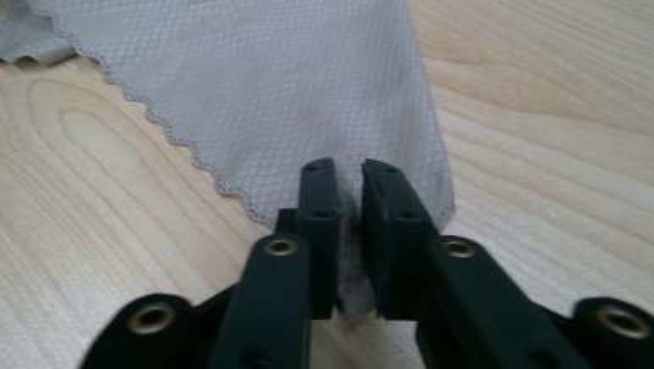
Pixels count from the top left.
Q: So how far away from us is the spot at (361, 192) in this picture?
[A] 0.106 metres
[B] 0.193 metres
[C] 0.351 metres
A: [A] 0.106 metres
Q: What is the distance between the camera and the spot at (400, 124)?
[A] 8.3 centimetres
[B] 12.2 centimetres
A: [B] 12.2 centimetres
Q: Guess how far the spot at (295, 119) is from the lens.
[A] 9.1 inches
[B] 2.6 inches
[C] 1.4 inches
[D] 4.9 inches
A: [D] 4.9 inches
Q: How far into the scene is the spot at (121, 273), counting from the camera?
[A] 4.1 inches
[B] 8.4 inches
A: [A] 4.1 inches
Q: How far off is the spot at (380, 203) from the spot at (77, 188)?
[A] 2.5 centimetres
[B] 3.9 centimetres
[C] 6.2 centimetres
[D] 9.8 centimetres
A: [D] 9.8 centimetres
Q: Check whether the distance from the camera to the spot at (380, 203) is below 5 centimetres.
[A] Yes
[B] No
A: [B] No
